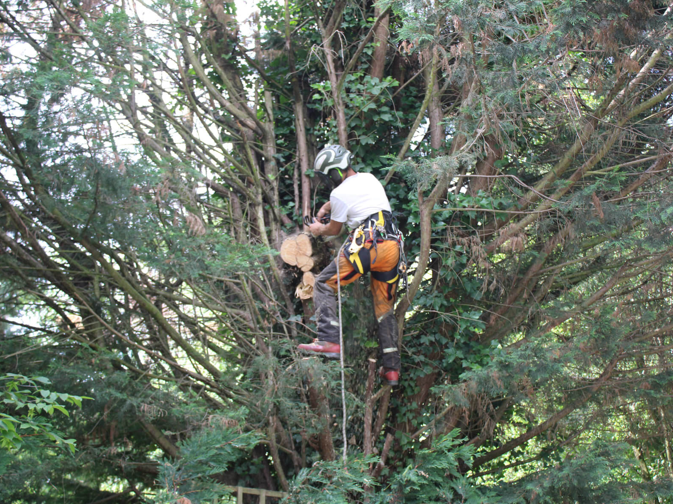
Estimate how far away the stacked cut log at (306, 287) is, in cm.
646.5
